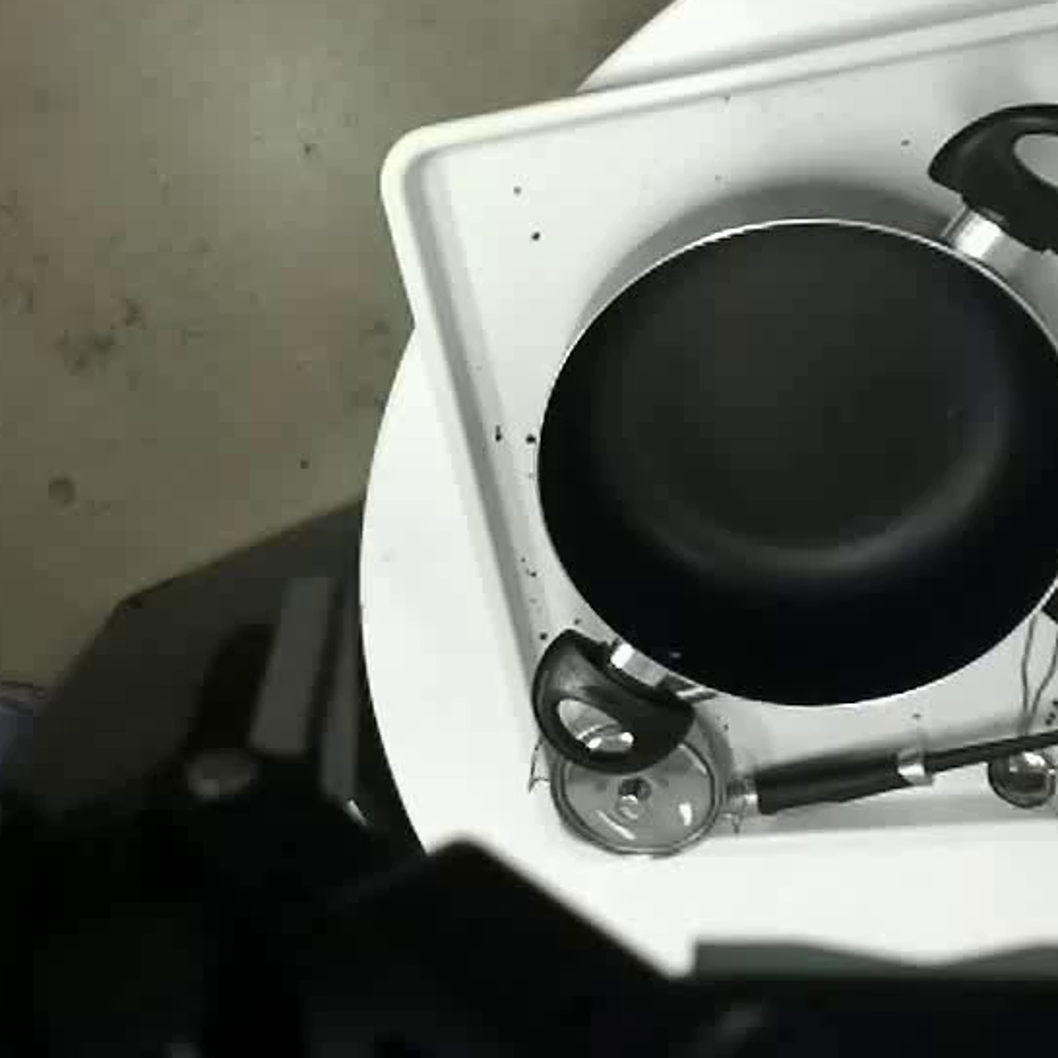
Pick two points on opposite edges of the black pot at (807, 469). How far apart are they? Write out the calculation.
Actual size: about 24.6 cm
Opposite edges: (753, 222), (930, 682)
Apparent size = sqrt((930 - 753)^2 + (682 - 222)^2) = 493 px
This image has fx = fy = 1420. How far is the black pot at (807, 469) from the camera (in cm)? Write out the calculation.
Depth = focal length * actual size / apparent size = 1420 * 24.6 / 493 = 70.9 cm
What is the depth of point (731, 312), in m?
0.730
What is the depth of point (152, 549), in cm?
186.2
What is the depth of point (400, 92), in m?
1.536
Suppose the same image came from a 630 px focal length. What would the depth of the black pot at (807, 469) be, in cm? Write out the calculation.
Depth = focal length * actual size / apparent size = 630 * 24.6 / 493 = 31.4 cm
